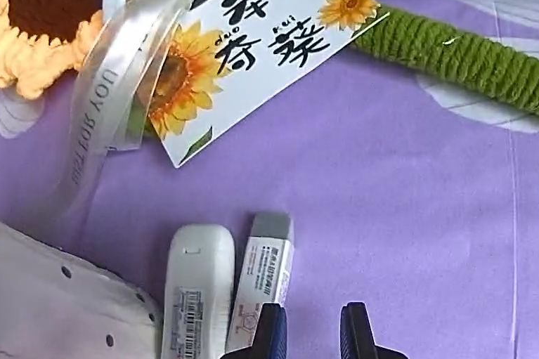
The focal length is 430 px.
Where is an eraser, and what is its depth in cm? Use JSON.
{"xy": [265, 272], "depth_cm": 15.4}
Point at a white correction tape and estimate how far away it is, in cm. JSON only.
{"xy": [197, 293], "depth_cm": 14.9}
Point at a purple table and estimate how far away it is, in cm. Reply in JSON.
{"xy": [460, 216], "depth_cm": 15.5}
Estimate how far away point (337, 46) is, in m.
0.17
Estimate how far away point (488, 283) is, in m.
0.14
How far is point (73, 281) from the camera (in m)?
0.12
